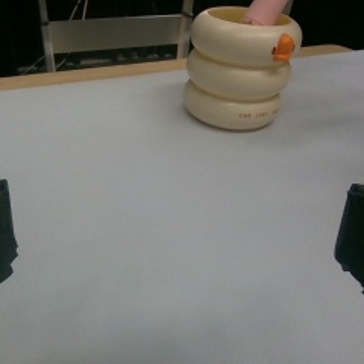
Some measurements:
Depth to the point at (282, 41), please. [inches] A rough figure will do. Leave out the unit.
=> 11
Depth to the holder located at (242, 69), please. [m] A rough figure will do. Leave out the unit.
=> 0.30
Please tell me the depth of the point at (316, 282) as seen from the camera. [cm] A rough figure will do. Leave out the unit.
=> 21
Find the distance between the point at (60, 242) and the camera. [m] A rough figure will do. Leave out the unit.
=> 0.21
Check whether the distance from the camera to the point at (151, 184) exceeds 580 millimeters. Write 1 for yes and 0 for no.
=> 0
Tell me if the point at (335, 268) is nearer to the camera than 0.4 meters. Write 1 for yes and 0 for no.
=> 1
